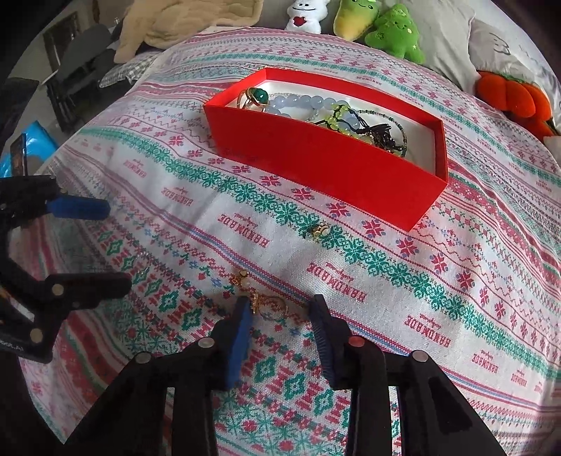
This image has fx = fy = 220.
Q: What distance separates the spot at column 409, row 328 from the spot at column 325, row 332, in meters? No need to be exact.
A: 0.07 m
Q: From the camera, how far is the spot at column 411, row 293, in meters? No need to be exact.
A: 0.12 m
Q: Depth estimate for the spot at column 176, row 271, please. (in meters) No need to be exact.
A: 0.13 m
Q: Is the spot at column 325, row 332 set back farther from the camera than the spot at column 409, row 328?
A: no
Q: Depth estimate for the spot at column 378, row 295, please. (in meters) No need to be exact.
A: 0.12 m
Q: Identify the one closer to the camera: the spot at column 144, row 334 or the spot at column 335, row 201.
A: the spot at column 144, row 334
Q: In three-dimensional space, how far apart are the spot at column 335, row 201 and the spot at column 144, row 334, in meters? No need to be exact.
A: 0.16 m
